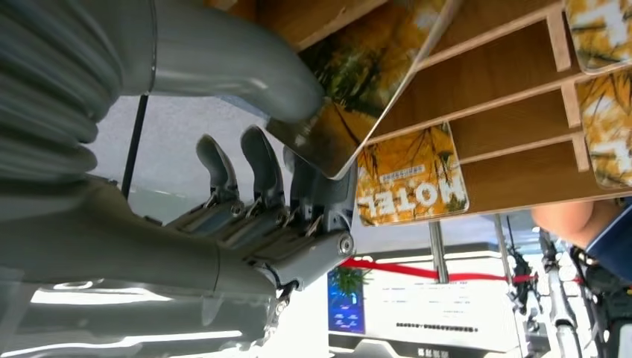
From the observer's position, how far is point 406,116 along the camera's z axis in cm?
11.6

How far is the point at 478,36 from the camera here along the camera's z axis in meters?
0.08

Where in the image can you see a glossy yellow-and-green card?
(365,83)

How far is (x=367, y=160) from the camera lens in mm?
144
